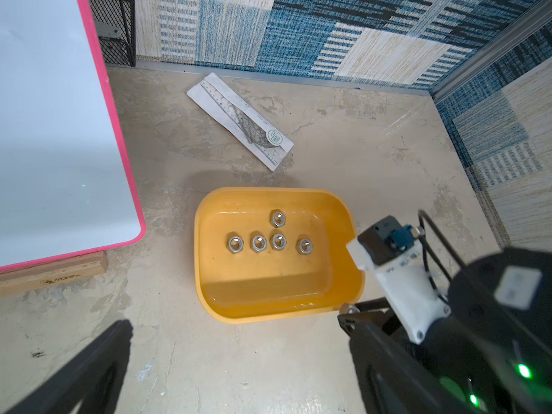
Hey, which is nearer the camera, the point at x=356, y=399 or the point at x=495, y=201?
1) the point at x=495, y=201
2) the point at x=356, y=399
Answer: 2)
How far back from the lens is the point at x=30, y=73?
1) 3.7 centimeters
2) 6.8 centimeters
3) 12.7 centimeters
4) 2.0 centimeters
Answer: 3)
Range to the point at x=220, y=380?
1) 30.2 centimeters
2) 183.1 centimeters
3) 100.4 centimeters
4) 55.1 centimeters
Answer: 1)
